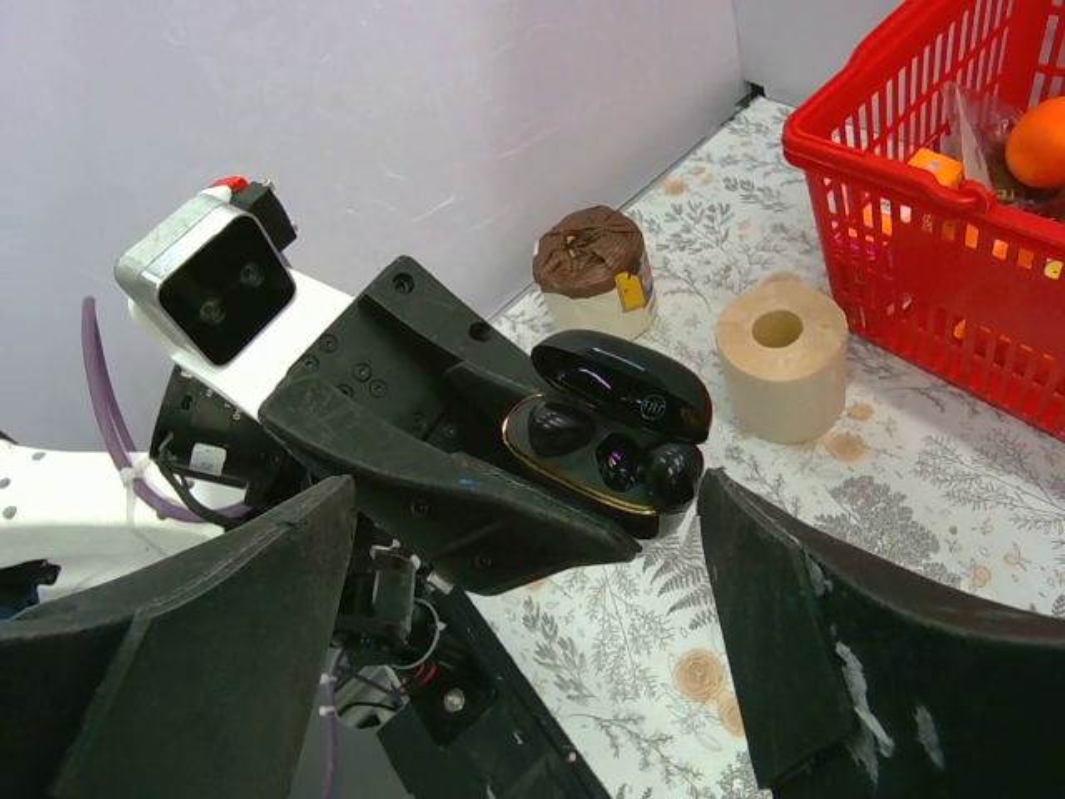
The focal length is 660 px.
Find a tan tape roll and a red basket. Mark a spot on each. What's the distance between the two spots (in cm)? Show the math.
Tan tape roll: pixel (782, 333), depth ≈ 56.2 cm
Red basket: pixel (956, 287), depth ≈ 47.1 cm
Offset in the image plane ≈ 9.5 cm
Depth offset = 56.2 - 47.1 = 9.1 cm
Straight-line distance = sqrt(offset in the image plane^2 + depth offset^2) = sqrt(9.5^2 + 9.1^2) = 13.2 cm
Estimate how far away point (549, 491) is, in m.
0.184
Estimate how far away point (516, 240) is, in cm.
84.7
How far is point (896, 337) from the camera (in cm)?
58.1
